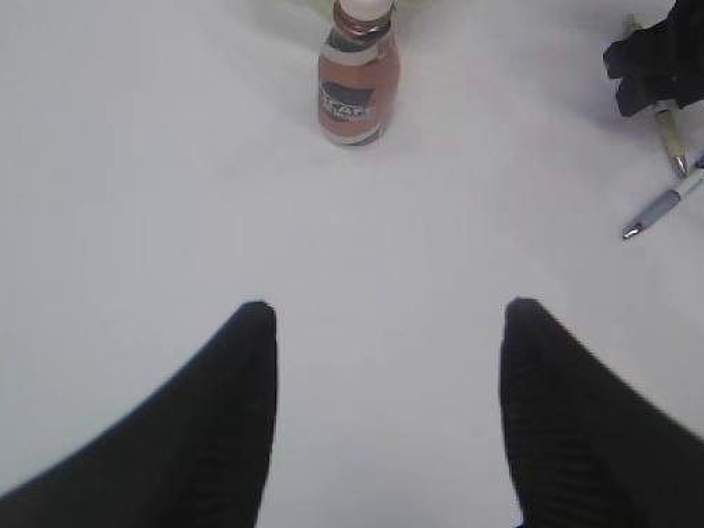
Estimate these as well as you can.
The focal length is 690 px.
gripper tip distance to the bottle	324 millimetres.
